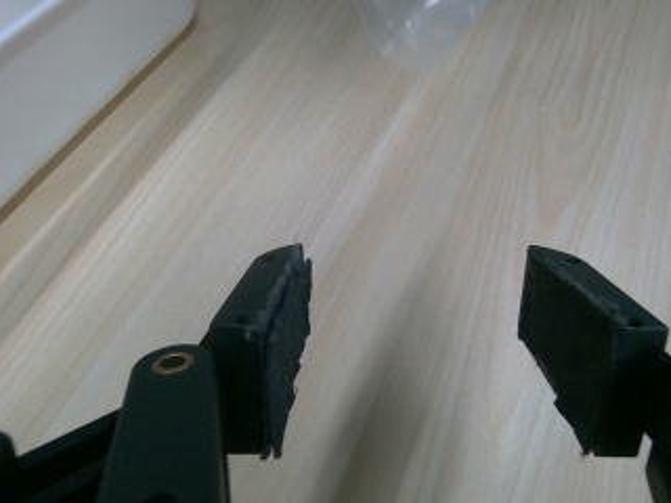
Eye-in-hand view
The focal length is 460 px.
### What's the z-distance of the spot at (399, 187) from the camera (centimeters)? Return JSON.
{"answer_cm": 17.7}

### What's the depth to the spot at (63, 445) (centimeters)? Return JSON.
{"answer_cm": 6.4}

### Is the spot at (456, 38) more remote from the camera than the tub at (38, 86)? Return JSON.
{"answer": true}

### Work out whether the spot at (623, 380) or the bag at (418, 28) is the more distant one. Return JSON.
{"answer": "bag at (418, 28)"}

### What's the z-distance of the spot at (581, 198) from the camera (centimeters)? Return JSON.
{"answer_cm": 17.6}

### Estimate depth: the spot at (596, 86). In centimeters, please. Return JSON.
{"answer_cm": 20.6}

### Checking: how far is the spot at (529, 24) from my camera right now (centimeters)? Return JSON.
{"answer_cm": 22.4}

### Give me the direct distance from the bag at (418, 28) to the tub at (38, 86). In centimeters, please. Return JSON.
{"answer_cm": 16.1}

